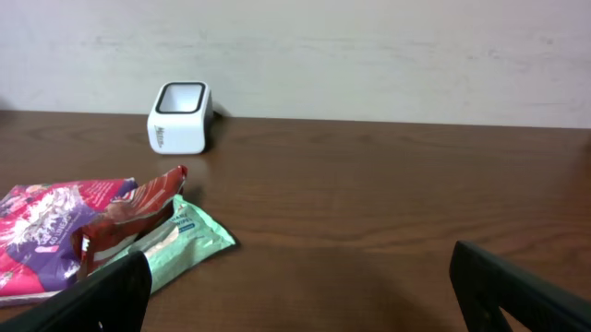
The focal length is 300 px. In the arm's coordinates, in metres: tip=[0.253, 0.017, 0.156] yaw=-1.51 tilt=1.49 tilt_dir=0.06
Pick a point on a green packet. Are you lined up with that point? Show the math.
Green packet: pixel (189, 238)
Going straight down, the gripper lands: below the image
Gap right in the image: about -0.096 m
Gap up in the image: about 0.140 m
Image right, in the arm's axes = (cos(yaw), sin(yaw)) = (cos(-1.51), sin(-1.51)) = (0.061, -0.998)
Image up, in the arm's axes = (-sin(yaw), cos(yaw)) = (0.998, 0.061)
Move = gap right * image right + gap up * image up = -0.096 * (0.061, -0.998) + 0.140 * (0.998, 0.061) = (0.134, 0.104) m
New position = tip + move = (0.253, 0.017) + (0.134, 0.104) = (0.387, 0.121) m
Length of the move = sqrt(0.134^2 + 0.104^2) = 0.170 m
Lined up (within 0.02 m)? 0.170 >= 0.02, so no
